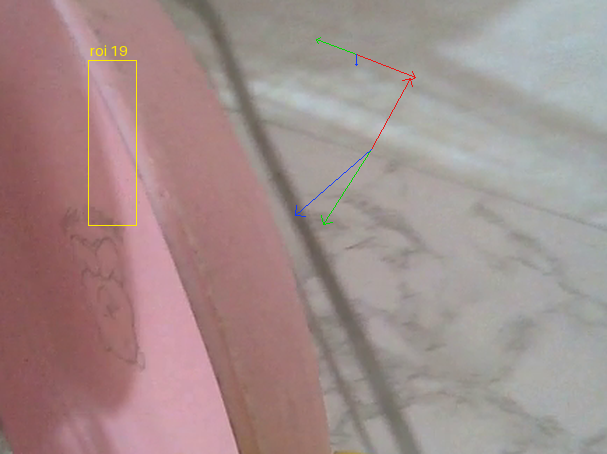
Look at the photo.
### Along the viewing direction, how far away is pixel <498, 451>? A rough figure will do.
Approximately 15 inches.

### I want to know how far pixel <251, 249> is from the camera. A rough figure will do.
Approximately 3 inches.

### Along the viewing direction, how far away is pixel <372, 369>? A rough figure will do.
Approximately 14 inches.

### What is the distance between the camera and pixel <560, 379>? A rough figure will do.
Approximately 16 inches.

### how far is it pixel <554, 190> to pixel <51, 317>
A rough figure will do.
Approximately 17 inches.

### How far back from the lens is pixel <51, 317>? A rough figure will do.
Approximately 5 inches.

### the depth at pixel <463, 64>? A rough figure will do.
Approximately 13 inches.

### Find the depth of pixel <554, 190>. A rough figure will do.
Approximately 18 inches.

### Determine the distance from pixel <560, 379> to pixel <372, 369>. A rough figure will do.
Approximately 7 inches.

